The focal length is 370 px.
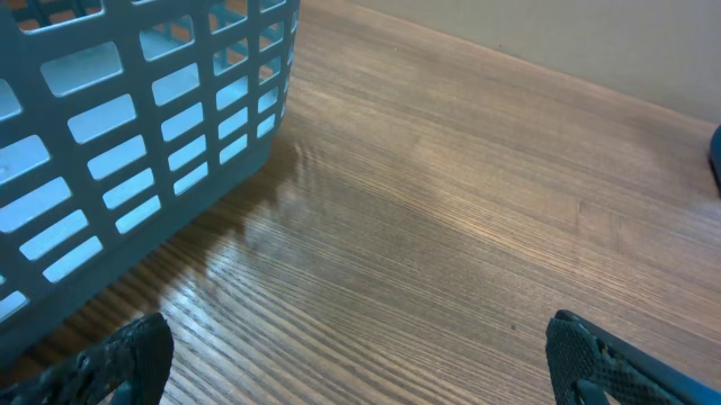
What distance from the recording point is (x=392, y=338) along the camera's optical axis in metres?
0.231

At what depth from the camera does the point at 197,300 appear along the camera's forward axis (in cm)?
22.8

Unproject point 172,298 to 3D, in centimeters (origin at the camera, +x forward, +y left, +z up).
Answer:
(22.7, 11.8, -6.0)

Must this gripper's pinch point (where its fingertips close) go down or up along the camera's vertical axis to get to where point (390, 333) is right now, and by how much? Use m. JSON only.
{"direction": "down", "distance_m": 0.049}

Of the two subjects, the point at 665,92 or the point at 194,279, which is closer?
the point at 194,279

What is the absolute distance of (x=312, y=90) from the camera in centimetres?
40.3

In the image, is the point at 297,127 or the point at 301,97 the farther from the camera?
the point at 301,97

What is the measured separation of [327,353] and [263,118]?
16.2 centimetres

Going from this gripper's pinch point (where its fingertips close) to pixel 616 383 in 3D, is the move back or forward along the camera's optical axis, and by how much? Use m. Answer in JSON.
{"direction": "back", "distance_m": 0.029}

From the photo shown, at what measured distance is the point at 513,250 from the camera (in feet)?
0.958

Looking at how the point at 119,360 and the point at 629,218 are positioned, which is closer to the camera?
the point at 119,360

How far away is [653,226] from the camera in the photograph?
33.5 cm

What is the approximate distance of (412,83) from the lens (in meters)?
0.443

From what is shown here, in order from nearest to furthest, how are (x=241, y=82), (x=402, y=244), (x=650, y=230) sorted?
1. (x=241, y=82)
2. (x=402, y=244)
3. (x=650, y=230)

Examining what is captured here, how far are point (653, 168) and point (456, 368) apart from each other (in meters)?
0.347

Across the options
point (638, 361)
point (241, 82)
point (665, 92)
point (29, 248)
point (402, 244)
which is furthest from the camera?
point (665, 92)

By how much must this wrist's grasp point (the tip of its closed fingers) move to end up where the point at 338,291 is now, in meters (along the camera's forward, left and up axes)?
(0.151, 0.015, -0.026)

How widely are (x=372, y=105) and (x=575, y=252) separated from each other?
0.799 feet

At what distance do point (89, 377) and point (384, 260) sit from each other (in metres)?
0.212

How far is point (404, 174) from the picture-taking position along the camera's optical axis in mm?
333

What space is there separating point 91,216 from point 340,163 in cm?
19.8

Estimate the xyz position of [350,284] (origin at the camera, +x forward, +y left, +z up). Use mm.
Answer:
(252, 7, -56)

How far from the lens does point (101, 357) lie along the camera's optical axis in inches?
2.82

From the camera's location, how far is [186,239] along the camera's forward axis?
10.09 inches

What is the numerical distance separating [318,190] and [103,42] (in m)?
0.190

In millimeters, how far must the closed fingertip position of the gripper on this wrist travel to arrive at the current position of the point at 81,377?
58

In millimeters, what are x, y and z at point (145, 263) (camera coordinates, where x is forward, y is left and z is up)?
(240, 142, -40)
